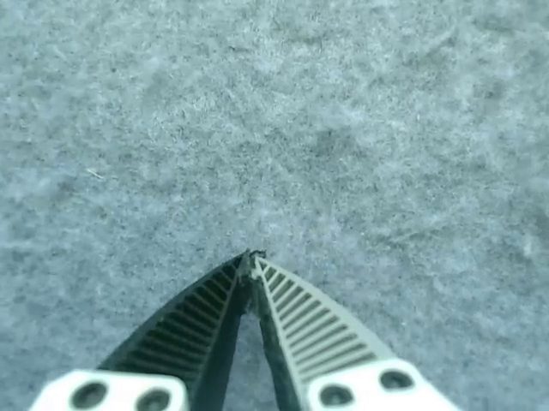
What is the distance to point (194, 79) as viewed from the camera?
145 millimetres

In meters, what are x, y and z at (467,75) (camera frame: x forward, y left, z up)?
(0.148, -0.074, 0.049)

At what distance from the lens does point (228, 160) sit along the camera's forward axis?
142 millimetres

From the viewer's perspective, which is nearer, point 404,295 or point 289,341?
point 289,341

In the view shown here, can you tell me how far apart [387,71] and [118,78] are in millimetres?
101

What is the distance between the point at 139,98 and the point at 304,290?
0.306 ft

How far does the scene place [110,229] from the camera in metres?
0.138

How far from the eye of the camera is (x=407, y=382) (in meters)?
0.074

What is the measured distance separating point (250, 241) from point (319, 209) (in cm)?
2.8

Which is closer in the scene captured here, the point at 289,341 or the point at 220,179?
the point at 289,341

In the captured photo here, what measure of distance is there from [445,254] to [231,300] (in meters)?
0.081

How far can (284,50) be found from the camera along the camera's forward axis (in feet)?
0.483

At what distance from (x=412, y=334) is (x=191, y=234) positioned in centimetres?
8.6

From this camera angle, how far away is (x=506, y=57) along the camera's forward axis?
14.9 centimetres

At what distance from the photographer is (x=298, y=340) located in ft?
0.297

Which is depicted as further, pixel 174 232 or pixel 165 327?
pixel 174 232

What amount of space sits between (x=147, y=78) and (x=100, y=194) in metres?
0.047

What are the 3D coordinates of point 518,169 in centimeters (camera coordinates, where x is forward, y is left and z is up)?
(14.4, -9.0, 1.3)

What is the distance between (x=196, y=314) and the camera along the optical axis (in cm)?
9.9

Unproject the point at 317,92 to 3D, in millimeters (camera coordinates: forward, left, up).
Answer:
(146, -16, 43)

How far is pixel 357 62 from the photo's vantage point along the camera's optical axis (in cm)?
14.7
